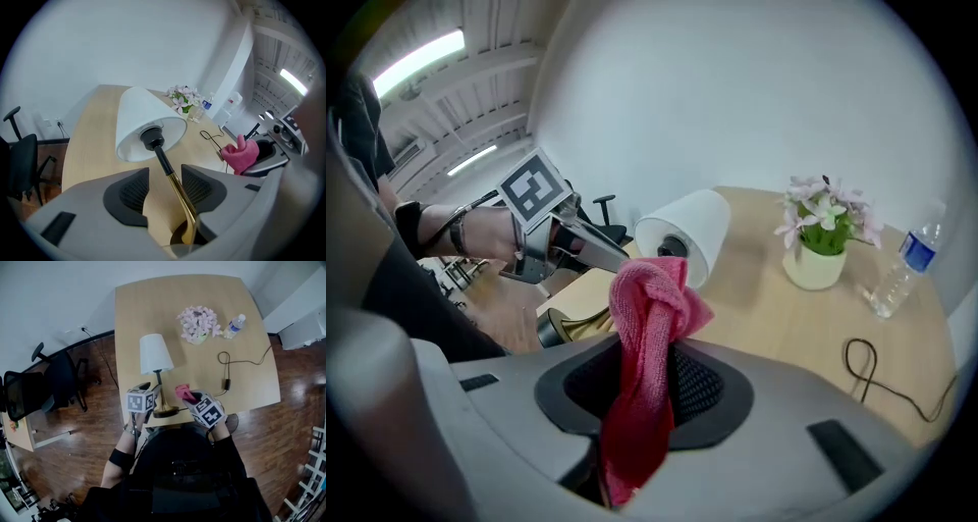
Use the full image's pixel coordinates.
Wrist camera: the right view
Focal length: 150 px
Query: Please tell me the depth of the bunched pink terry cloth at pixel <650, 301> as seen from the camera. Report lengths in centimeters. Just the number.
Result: 9.9
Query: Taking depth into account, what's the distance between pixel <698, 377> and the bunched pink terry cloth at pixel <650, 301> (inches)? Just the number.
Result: 2.1
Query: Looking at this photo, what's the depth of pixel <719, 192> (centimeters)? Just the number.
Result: 70.3
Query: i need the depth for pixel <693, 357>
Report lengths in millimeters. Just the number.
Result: 71
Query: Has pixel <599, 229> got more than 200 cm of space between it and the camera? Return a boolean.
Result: false
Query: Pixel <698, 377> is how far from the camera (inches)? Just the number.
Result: 2.5
